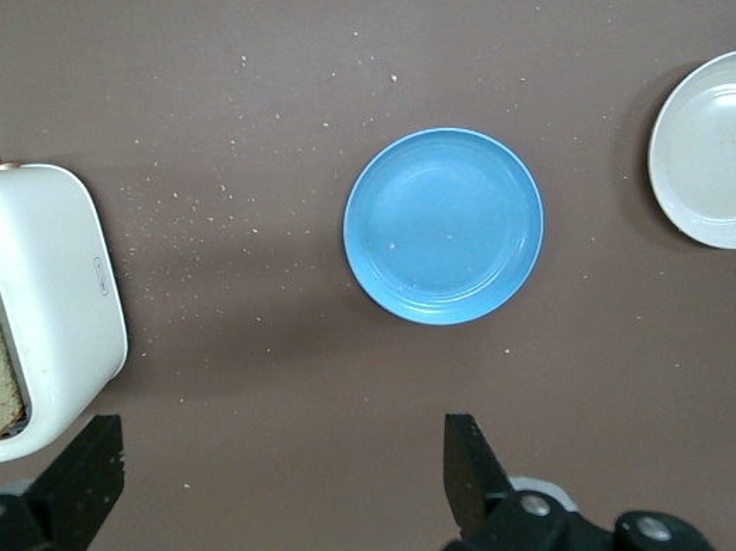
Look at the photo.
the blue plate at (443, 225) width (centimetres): 20
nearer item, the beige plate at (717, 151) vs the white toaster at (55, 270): white toaster
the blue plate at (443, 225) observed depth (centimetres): 55
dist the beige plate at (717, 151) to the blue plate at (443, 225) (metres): 0.29
